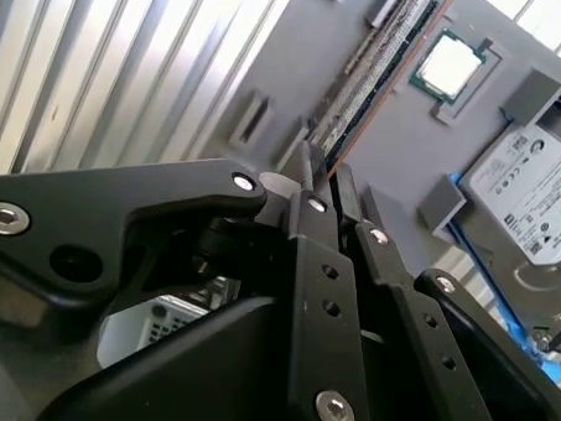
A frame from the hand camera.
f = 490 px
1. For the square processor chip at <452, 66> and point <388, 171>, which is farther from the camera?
point <388, 171>
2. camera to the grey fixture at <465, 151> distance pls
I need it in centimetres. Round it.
around 35 cm
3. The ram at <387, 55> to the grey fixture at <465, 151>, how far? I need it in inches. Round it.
around 9 in
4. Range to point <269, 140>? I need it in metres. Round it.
around 0.34 m
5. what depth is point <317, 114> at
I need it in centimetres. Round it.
around 33 cm
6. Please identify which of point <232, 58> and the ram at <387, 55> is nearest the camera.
the ram at <387, 55>
